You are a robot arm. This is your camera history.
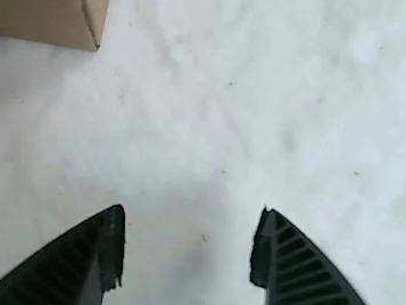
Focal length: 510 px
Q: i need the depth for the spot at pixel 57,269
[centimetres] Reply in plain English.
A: The camera is 10.6 cm from the spot at pixel 57,269.
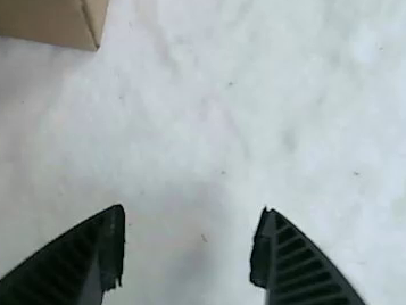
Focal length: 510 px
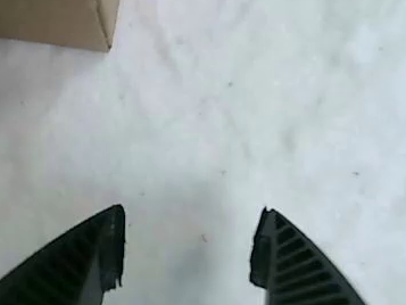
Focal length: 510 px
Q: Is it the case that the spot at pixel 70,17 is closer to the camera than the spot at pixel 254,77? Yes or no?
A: yes
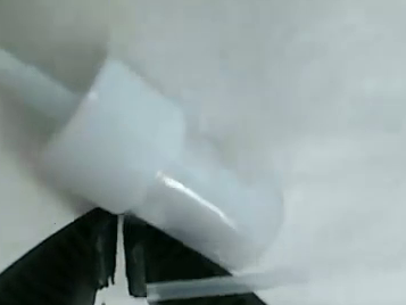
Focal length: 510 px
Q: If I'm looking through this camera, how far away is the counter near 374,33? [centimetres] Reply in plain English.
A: It's roughly 10.1 cm from the lens.
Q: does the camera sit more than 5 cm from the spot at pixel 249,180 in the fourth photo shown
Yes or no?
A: yes
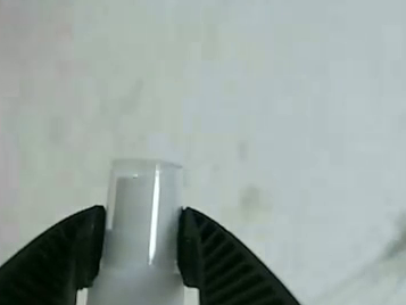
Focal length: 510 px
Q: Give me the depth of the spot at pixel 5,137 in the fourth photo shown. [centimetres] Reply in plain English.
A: Its depth is about 11.7 cm.
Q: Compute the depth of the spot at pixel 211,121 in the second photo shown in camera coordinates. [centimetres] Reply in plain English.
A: Looks like 15.8 cm.
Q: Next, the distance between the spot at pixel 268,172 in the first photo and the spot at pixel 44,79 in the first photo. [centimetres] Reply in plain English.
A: roughly 7.5 cm
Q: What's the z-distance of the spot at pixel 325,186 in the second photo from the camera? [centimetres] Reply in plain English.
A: That's 15.7 cm.
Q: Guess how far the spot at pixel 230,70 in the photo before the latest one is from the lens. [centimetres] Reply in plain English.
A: Roughly 10.6 cm from the viewpoint.
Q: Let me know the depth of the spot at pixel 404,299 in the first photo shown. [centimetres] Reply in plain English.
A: Approximately 15.2 cm.
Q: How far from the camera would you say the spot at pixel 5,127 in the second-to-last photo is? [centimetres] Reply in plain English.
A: About 11.5 cm.
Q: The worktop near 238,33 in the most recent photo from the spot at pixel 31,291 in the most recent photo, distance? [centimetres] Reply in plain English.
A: approx 17.7 cm
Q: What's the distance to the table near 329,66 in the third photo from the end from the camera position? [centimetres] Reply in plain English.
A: Looks like 16.3 cm.
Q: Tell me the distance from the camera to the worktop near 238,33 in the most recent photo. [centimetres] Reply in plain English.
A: I'd say 24.7 cm.
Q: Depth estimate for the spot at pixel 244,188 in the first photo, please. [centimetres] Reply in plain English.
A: Depth: 15.5 cm.
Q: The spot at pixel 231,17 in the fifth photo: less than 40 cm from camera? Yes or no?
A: yes
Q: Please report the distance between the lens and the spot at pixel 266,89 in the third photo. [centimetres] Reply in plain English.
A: Around 16.0 cm.
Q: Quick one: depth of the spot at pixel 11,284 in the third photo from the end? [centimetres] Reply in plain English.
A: 9.9 cm.
